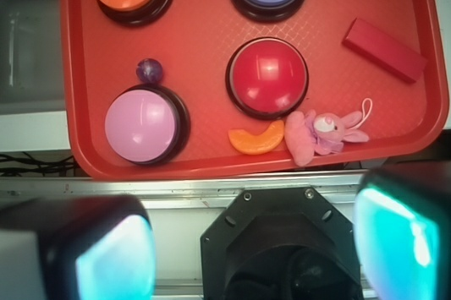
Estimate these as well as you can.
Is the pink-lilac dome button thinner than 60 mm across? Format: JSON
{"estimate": false}

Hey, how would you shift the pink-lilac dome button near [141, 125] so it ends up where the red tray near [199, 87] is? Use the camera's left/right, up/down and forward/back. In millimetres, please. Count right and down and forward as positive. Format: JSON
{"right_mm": 47, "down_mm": -39, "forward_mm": 37}

